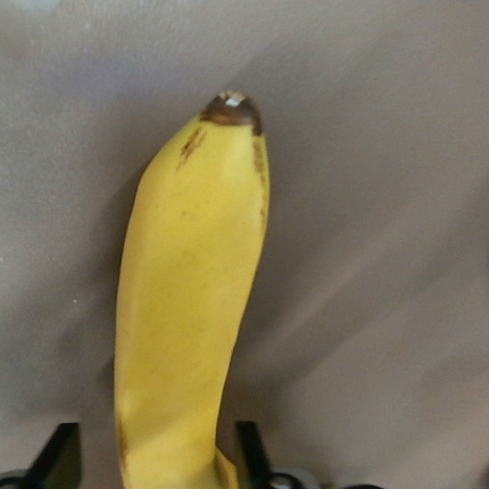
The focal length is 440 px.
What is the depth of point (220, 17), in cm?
11.5
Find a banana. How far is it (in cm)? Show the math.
Pixel: (190, 317)
Edges: (116, 312), (240, 321)
Span in the image = sqrt((240 - 116)^2 + (321 - 312)^2) = 124 px
Actual span ≈ 3.5 cm
Distance = focal length * actual span / span in the image = 440 * 3.5 / 124 = 12.4 cm
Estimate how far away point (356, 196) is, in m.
0.142
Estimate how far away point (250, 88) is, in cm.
12.3
